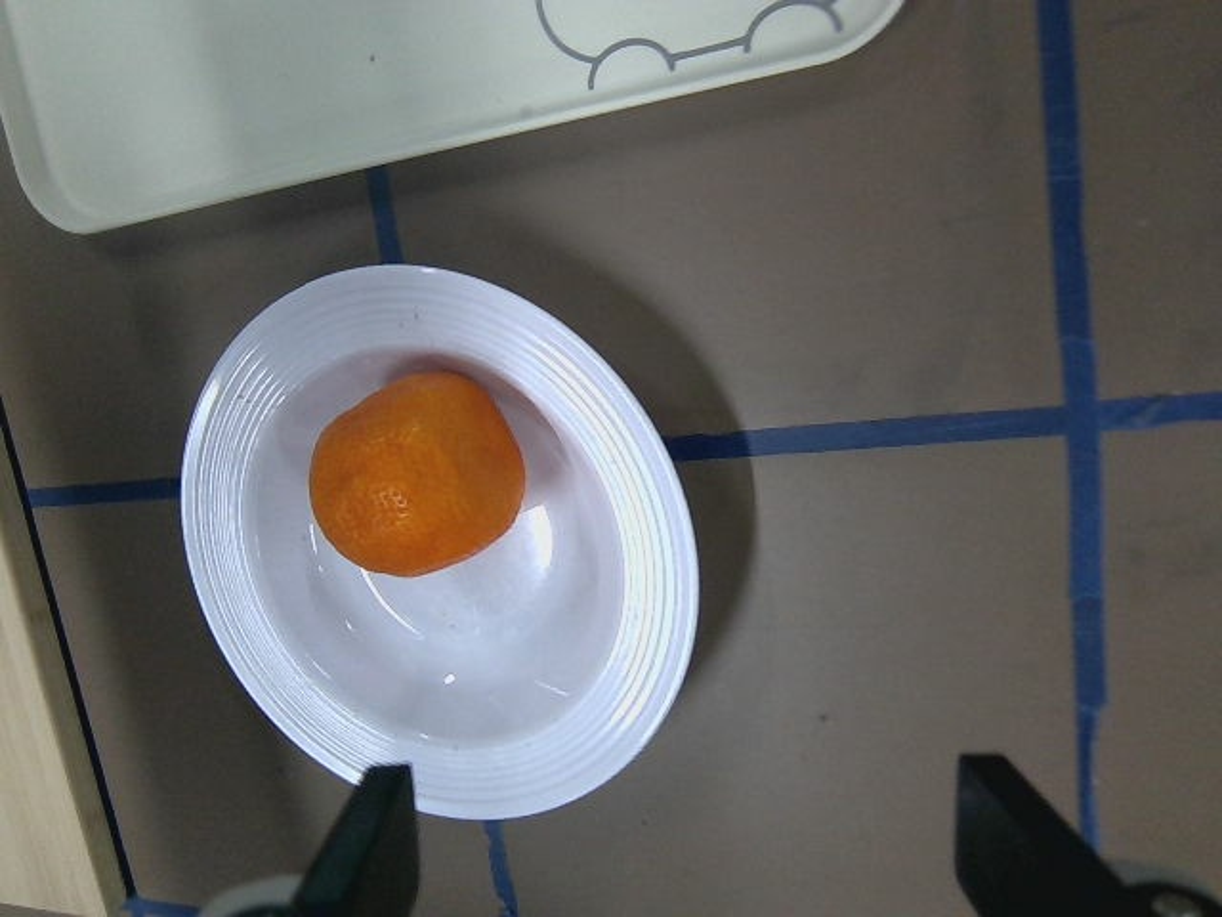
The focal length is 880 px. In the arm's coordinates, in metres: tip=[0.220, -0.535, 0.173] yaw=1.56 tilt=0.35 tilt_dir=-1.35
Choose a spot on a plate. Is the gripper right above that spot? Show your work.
Plate: at (520, 669)
Where the gripper would land: (808, 536)
Gap right in the image ≈ -0.116 m
Gap up in the image ≈ -0.064 m
Image right, in the arm's axes = (cos(yaw), sin(yaw)) = (cos(1.56), sin(1.56)) = (0.011, 1.000)
Image up, in the arm's axes = (-sin(yaw), cos(yaw)) = (-1.000, 0.011)
Move = gap right × image right + gap up × image up = -0.116 × (0.011, 1.000) + (-0.064) × (-1.000, 0.011) = (0.063, -0.117) m
Goal = tip + move = (0.220, -0.535) + (0.063, -0.117) = (0.283, -0.652) m
Length of the move = √(0.063² + (-0.117)²) = 0.133 m
Lined up (within 0.02 m)? 0.133 ≥ 0.02, so no
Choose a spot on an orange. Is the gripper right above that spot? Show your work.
Orange: at (417, 472)
Where the gripper would land: (808, 536)
Gap right in the image ≈ -0.120 m
Gap up in the image ≈ 0.031 m
Image right, in the arm's axes = (cos(yaw), sin(yaw)) = (cos(1.56), sin(1.56)) = (0.011, 1.000)
Image up, in the arm's axes = (-sin(yaw), cos(yaw)) = (-1.000, 0.011)
Move = gap right × image right + gap up × image up = -0.120 × (0.011, 1.000) + 0.031 × (-1.000, 0.011) = (-0.032, -0.120) m
Goal = tip + move = (0.220, -0.535) + (-0.032, -0.120) = (0.188, -0.655) m
Length of the move = √((-0.032)² + (-0.120)²) = 0.124 m
Lined up (within 0.02 m)? 0.124 ≥ 0.02, so no
